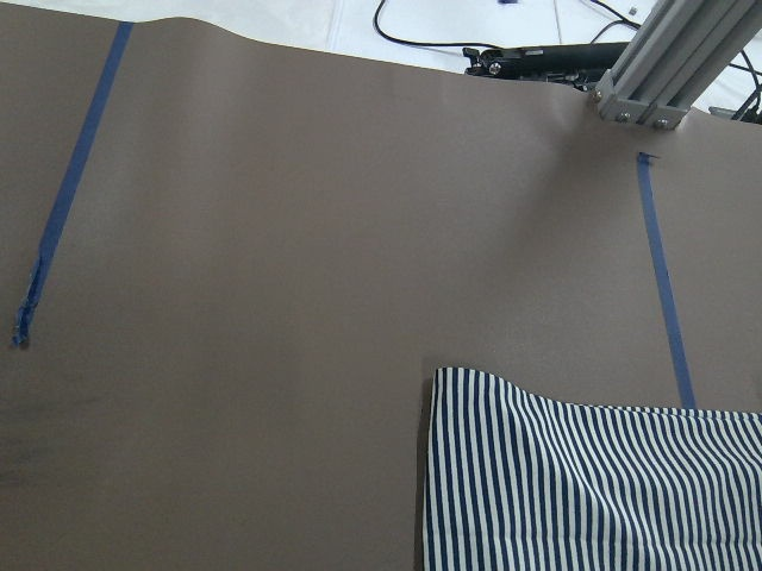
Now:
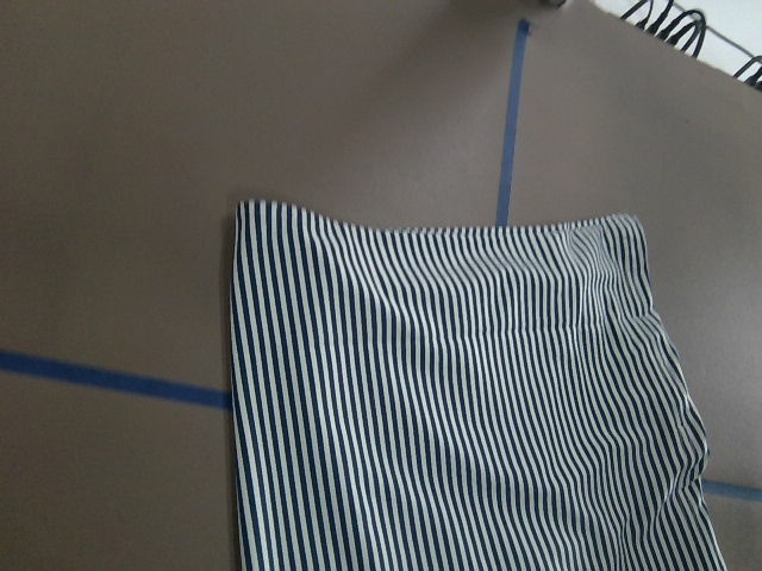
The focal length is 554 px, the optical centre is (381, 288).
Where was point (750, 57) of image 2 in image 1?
out of view
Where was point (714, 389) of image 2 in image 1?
out of view
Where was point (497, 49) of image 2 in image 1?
[622, 190]
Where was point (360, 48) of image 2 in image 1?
[487, 228]
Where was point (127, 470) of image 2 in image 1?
out of view
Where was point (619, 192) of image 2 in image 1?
out of view
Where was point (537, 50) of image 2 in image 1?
[664, 180]
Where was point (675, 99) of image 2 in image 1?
out of view
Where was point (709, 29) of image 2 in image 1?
out of view
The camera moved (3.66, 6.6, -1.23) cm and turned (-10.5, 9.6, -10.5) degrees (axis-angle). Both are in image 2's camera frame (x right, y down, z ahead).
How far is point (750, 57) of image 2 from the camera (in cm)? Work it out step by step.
Match in image 1: out of view, so can't triangulate
Estimated depth ≈ 73.1 cm
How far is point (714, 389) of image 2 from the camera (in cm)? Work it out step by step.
Match in image 1: out of view, so can't triangulate
Estimated depth ≈ 44.7 cm
